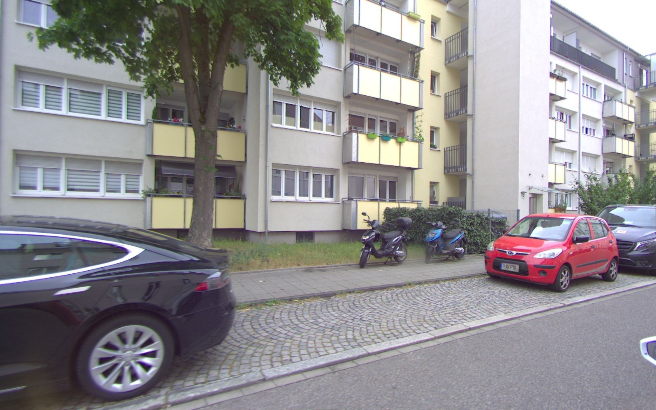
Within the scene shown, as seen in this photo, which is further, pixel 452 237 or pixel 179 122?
pixel 179 122

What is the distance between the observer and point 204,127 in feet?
27.0

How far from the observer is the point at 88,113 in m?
12.1

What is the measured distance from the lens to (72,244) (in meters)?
3.08

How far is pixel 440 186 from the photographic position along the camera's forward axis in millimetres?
17696

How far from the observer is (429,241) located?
975cm

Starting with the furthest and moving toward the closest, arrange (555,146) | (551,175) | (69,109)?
1. (555,146)
2. (551,175)
3. (69,109)

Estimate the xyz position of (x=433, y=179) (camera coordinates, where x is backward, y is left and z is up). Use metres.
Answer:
(-17.78, -5.43, 1.40)

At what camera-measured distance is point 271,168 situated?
44.5ft

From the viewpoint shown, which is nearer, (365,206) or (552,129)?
(365,206)

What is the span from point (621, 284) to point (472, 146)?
9.86m

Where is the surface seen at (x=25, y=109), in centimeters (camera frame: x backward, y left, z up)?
(-1127, 1020, 316)

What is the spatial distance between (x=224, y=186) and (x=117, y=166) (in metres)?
4.51

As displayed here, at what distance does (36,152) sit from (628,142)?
38581mm

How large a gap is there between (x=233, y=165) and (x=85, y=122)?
546cm

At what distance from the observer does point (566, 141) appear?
80.0ft

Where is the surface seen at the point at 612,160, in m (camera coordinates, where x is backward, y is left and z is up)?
(-28.94, -24.29, 3.91)

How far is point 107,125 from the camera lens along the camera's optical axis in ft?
40.8

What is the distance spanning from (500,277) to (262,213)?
8.37m

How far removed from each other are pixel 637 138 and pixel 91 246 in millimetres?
43382

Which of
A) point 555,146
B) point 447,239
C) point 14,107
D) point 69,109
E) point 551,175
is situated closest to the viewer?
point 447,239

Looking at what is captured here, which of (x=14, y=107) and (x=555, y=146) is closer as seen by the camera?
(x=14, y=107)

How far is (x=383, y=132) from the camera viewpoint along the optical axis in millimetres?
14546
